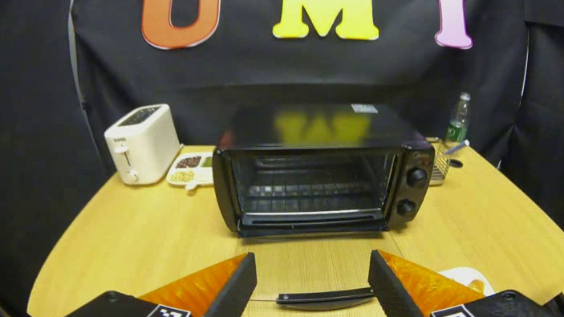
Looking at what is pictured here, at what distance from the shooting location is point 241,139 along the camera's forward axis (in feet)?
1.146

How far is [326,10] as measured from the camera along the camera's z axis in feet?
2.109

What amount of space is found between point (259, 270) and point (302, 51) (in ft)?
2.155

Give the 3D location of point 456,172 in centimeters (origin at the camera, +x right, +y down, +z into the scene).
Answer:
(42.3, 4.3, 52.3)

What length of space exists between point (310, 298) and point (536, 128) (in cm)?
101.2

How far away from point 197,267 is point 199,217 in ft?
0.406

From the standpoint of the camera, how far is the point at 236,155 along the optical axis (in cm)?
33.0

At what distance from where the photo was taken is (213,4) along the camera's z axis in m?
0.610

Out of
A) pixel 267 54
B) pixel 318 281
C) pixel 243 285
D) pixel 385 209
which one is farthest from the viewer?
pixel 267 54

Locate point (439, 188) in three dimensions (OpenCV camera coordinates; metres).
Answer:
(0.335, 0.079, 0.474)

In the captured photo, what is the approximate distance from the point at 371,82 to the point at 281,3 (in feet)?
1.290

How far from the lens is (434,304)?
2.90 inches

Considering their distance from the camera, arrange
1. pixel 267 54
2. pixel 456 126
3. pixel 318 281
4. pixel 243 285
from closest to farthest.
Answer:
pixel 243 285, pixel 318 281, pixel 456 126, pixel 267 54

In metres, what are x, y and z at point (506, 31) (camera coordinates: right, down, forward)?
(0.809, -0.537, 0.553)

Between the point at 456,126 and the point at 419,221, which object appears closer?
the point at 419,221

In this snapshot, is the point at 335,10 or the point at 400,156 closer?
the point at 400,156

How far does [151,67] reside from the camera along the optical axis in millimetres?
672

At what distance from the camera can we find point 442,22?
1.957ft

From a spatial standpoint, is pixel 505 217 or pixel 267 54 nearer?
pixel 505 217

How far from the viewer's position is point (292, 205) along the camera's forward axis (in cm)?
42.0

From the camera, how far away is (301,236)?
402 mm

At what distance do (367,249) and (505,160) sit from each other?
958 millimetres

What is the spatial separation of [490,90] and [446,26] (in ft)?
1.067
